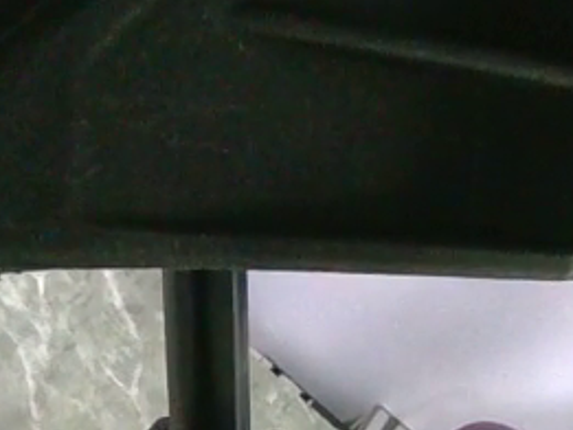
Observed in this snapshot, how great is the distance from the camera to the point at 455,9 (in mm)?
107

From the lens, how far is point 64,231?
0.271ft

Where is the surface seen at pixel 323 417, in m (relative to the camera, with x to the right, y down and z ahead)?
(0.028, 0.153, 0.701)

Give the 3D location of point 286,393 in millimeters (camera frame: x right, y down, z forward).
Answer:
(0, 134, 696)

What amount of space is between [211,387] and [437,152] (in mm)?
38

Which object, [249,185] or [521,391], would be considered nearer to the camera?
[249,185]

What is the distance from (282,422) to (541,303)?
0.656 feet

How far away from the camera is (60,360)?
2.006 ft

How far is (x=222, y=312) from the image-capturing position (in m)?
0.110

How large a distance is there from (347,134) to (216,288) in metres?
0.023

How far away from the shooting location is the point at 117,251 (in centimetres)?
8.6

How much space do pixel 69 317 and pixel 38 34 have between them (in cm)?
58.0

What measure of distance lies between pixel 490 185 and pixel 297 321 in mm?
621

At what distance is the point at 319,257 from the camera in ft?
0.331

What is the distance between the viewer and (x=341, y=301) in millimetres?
702

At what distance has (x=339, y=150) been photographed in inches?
3.98

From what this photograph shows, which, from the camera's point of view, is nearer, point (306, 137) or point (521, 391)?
point (306, 137)

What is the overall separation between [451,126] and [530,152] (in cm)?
1.2

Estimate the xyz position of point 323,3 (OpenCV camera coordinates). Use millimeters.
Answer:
(4, -21, 98)

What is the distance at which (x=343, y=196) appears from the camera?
0.102 m
